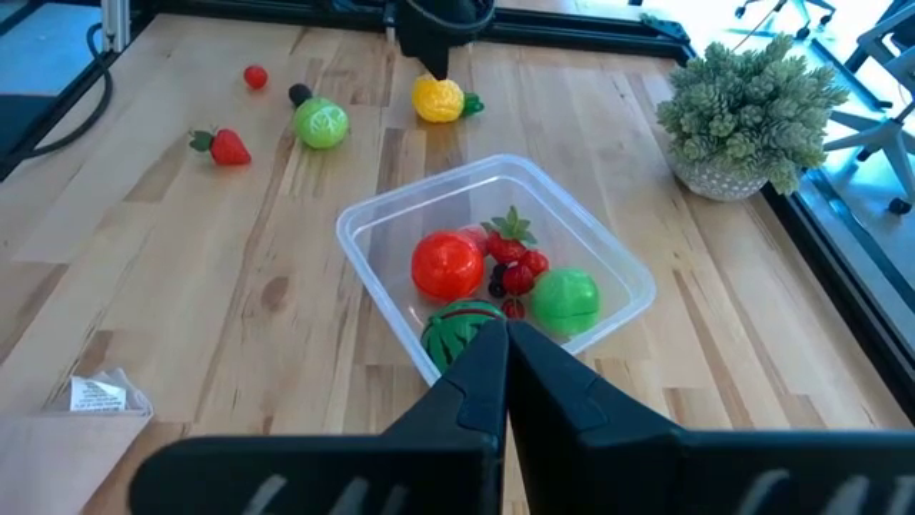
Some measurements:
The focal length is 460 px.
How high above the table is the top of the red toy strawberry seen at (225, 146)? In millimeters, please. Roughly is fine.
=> 30 millimetres
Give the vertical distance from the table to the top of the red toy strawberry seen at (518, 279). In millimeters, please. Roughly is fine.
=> 39 millimetres
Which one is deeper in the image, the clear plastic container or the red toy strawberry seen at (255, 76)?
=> The red toy strawberry
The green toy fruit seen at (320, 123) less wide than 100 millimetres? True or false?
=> True
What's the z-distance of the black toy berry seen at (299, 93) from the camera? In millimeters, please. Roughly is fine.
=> 528 millimetres
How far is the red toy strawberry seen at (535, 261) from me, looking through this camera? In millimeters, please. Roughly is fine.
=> 369 millimetres
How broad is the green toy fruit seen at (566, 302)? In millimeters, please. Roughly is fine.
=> 51 millimetres
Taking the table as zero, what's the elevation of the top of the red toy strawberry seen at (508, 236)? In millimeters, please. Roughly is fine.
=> 53 millimetres
